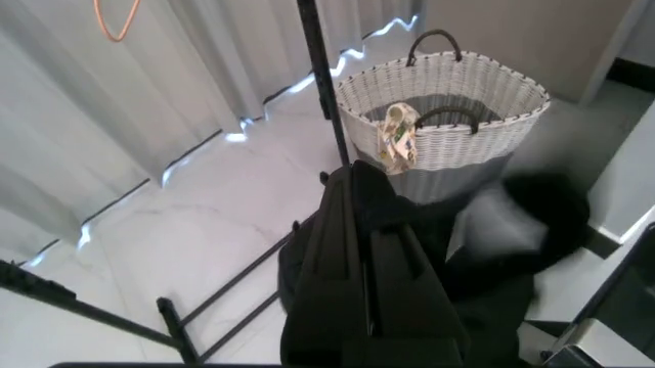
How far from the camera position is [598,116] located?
125.8cm

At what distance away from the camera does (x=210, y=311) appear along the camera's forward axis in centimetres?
108.0

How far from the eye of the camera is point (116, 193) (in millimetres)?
1451

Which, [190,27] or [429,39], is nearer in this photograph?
[190,27]

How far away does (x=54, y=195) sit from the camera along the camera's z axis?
130.1 centimetres

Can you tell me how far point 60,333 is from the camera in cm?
113.0

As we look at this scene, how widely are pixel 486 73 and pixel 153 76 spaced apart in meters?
1.181

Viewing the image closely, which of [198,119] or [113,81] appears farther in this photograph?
[198,119]

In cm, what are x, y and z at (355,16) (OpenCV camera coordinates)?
(14.7, -85.9, 167.3)

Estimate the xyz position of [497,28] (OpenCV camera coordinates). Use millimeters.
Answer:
(716, -664, 1380)

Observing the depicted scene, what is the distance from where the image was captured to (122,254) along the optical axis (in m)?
1.291

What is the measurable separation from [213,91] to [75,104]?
496 mm

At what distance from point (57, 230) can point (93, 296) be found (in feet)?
1.101

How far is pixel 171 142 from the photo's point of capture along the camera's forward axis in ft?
4.912

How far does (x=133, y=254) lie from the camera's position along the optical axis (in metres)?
1.281

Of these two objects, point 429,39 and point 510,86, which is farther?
point 429,39

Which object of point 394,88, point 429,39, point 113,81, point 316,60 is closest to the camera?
point 316,60

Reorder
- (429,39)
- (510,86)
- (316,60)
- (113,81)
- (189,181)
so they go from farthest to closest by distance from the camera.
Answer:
(429,39) > (189,181) > (113,81) > (510,86) > (316,60)

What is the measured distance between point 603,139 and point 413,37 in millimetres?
1038

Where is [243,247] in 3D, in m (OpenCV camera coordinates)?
(-0.303, 0.224, 1.207)

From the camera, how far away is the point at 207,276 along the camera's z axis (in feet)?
3.820

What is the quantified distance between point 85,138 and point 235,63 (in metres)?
0.651

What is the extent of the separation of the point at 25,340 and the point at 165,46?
1.156m
